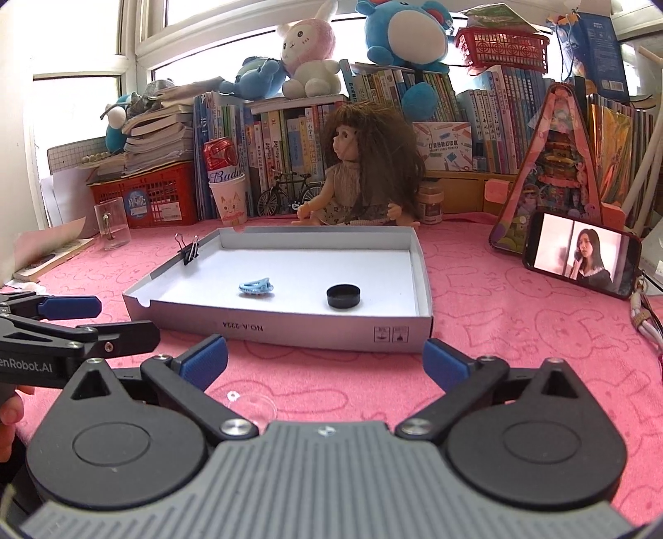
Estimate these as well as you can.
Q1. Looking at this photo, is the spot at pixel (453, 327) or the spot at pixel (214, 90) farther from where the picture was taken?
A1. the spot at pixel (214, 90)

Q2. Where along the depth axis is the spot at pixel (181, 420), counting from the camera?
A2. 54 mm

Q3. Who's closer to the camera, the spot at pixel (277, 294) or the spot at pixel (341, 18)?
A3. the spot at pixel (277, 294)

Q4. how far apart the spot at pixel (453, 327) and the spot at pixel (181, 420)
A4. 248 mm

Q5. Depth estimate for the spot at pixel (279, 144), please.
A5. 624 mm

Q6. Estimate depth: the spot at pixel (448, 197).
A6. 550 mm

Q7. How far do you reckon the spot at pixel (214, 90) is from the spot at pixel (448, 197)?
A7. 573 mm

